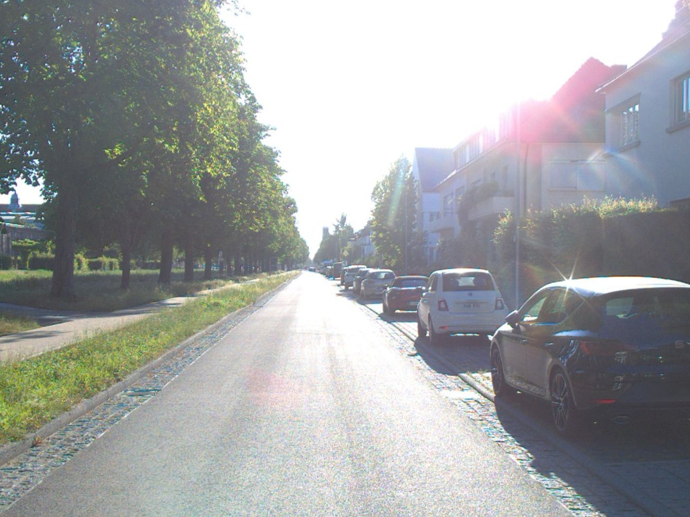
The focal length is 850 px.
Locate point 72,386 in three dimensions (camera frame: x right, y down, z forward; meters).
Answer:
(-3.21, 1.44, 10.00)

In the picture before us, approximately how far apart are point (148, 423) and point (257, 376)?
3.93 meters

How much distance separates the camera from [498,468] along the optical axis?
6.93 m

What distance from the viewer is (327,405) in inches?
385

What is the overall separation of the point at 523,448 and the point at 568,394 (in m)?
0.85

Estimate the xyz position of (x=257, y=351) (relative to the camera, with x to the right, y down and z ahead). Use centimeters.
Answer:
(-162, 166, 1582)

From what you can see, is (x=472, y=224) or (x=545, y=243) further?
(x=472, y=224)

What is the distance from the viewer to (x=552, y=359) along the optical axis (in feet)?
27.8

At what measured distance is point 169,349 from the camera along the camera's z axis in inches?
612

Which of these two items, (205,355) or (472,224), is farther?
(472,224)

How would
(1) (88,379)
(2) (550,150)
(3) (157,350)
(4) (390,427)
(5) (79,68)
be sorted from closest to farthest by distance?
(4) (390,427) < (1) (88,379) < (3) (157,350) < (5) (79,68) < (2) (550,150)

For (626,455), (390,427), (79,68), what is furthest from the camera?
(79,68)

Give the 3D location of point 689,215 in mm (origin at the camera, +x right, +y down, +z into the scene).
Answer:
(7675, -918, 19174)

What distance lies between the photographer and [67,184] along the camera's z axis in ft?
92.0

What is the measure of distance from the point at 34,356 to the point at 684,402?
9.88m

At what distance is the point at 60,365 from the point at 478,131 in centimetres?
4325

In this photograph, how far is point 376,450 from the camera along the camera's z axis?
7490 millimetres

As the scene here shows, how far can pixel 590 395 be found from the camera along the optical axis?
24.9 ft

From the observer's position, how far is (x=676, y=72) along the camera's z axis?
22.8 meters

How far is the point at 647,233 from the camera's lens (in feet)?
62.2

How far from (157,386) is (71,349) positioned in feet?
12.6

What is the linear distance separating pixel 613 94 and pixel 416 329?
11281mm

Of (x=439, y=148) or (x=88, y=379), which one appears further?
(x=439, y=148)
